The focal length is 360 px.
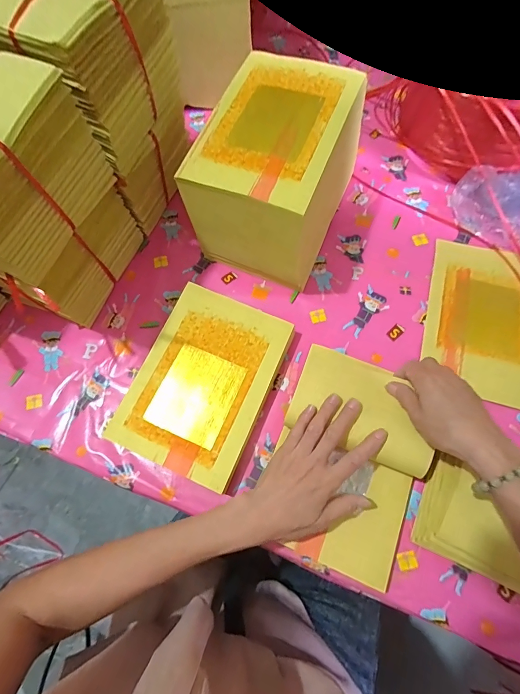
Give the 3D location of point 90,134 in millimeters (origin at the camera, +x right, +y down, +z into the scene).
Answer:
(-173, -217, 362)

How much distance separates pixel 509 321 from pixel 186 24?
0.624 m

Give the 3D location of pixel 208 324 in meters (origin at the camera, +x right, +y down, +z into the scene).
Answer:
(-0.069, -0.030, 0.476)

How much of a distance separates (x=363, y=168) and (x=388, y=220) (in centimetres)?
11.2

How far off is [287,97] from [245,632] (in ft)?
2.045

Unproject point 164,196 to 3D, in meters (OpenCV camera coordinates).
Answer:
(-0.148, -0.233, 0.552)

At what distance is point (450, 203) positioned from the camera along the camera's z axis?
558 millimetres

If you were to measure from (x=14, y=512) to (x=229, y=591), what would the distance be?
1.037 metres

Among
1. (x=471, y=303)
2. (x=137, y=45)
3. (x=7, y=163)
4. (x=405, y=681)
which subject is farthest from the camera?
(x=405, y=681)

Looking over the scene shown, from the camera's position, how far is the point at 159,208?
549mm

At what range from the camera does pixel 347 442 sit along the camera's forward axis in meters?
0.402

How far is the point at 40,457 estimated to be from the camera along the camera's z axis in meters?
1.190

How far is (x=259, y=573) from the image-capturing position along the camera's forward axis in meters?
0.524

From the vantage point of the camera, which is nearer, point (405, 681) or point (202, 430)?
point (202, 430)

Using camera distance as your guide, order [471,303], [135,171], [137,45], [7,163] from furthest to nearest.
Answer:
[471,303] → [135,171] → [137,45] → [7,163]

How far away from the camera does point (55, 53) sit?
1.005 feet

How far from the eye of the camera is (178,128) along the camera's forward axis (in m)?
0.512

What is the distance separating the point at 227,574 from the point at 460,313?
0.474 meters

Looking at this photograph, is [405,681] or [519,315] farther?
[405,681]

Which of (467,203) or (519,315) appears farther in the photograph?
(467,203)

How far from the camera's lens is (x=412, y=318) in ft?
1.629

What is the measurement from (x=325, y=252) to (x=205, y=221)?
0.194 m

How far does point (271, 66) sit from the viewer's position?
45.2 cm
